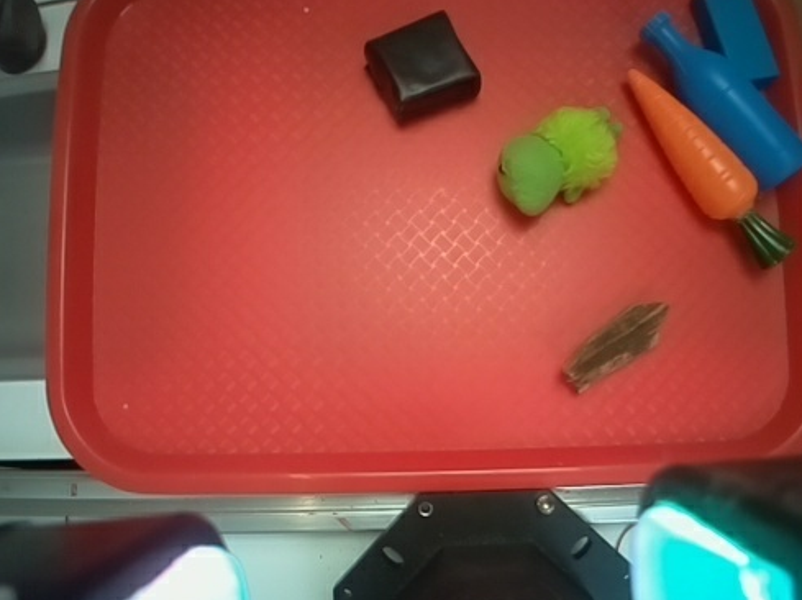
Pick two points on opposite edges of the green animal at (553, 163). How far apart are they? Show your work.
Actual span ≈ 7.3 cm
Opposite edges: (506, 195), (616, 123)
Span in pixels = √((616 − 506)² + (195 − 123)²) = 131 px
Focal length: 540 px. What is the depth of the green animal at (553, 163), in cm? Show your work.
Distance = focal length × actual span / span in pixels = 540 × 7.3 / 131 = 30.1 cm
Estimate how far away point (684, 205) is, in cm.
30.0
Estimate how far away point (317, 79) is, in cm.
30.0
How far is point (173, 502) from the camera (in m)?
0.29
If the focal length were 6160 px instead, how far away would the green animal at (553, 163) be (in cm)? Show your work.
Distance = focal length × actual span / span in pixels = 6160 × 7.3 / 131 = 343.3 cm
